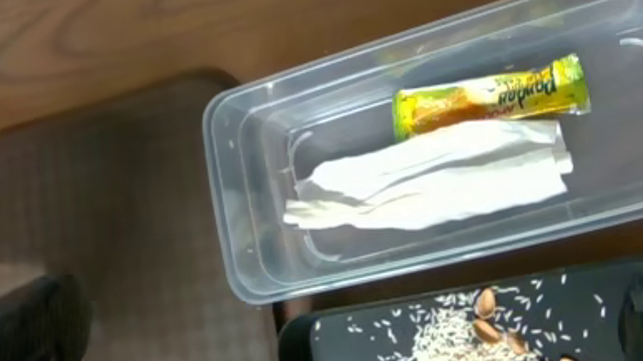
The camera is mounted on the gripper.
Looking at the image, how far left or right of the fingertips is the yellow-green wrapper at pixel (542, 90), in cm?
Should be 13.0 cm right.
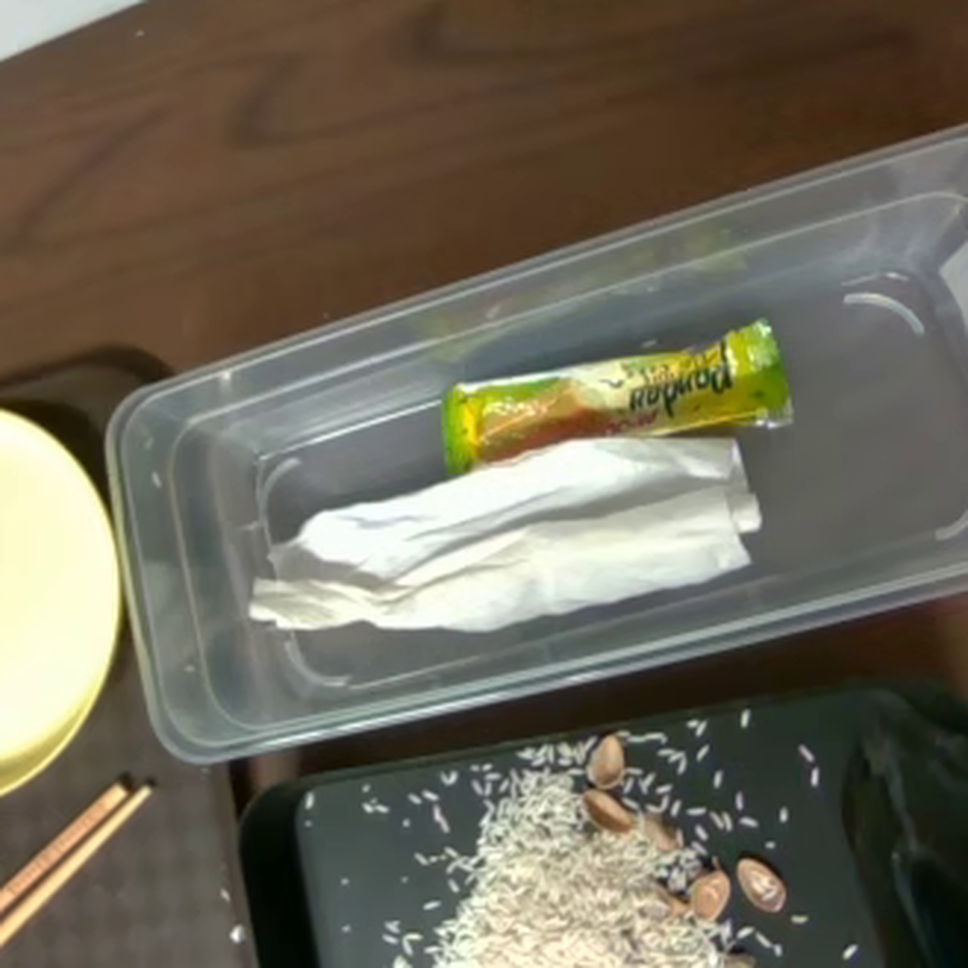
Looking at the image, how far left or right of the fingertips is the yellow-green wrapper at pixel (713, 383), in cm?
Should be 13.2 cm right.
